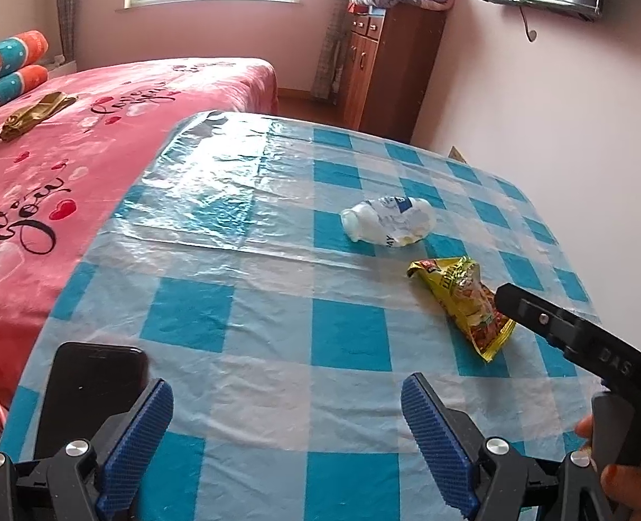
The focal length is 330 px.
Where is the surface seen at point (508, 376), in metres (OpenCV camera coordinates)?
(0.160, 0.091, 0.226)

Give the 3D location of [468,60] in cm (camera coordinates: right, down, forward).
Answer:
(64.6, -85.5, 107.9)

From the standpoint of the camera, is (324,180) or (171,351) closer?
(171,351)

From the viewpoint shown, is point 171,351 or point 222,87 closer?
point 171,351

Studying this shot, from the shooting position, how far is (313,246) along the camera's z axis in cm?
28.1

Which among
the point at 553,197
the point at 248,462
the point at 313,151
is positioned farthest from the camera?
the point at 553,197

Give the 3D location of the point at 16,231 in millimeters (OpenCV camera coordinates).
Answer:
(-485, -64, 350)

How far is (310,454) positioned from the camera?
0.16 m

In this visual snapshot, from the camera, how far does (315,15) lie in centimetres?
202.7

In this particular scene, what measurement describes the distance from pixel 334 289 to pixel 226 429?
0.13 meters

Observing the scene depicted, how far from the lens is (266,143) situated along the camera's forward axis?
41.0cm

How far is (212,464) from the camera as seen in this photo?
0.14 m

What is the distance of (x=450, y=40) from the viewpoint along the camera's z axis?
3.952ft

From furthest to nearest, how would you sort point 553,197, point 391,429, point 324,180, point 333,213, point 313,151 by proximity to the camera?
point 553,197, point 313,151, point 324,180, point 333,213, point 391,429

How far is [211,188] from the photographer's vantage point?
1.029ft

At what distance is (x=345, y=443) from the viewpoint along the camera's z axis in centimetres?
16.6

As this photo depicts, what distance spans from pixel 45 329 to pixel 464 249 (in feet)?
1.30

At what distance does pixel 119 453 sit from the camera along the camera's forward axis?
6.1 cm

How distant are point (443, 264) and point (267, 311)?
0.16 metres

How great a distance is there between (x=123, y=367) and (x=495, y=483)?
0.19m

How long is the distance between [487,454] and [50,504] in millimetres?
114

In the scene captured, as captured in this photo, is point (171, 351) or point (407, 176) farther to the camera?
point (407, 176)

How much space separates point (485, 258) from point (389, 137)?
1545 millimetres
